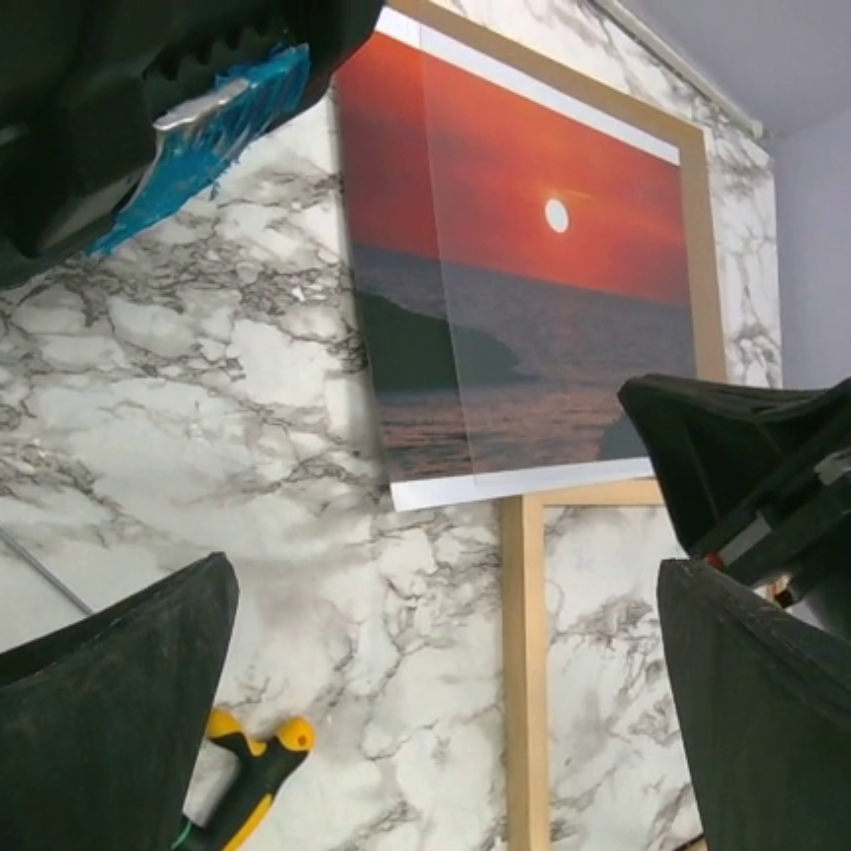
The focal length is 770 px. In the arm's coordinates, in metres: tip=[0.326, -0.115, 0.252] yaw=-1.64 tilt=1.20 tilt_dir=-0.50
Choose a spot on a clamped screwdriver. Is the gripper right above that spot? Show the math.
Clamped screwdriver: pixel (266, 763)
Where the gripper would land: (38, 582)
Offset right in the image ≈ 0.100 m
Offset up in the image ≈ -0.084 m
Image right, in the arm's axes = (cos(yaw), sin(yaw)) = (cos(-1.64), sin(-1.64)) = (-0.069, -0.998)
Image up, in the arm's axes = (-sin(yaw), cos(yaw)) = (0.998, -0.069)
Move = offset right * image right + offset up * image up = 0.100 * (-0.069, -0.998) + (-0.084) * (0.998, -0.069) = (-0.091, -0.094) m
Target = tip + move = (0.326, -0.115) + (-0.091, -0.094) = (0.235, -0.209) m
Length of the move = sqrt((-0.091)^2 + (-0.094)^2) = 0.131 m
Lined up (within 0.02 m)? 0.131 >= 0.02, so no
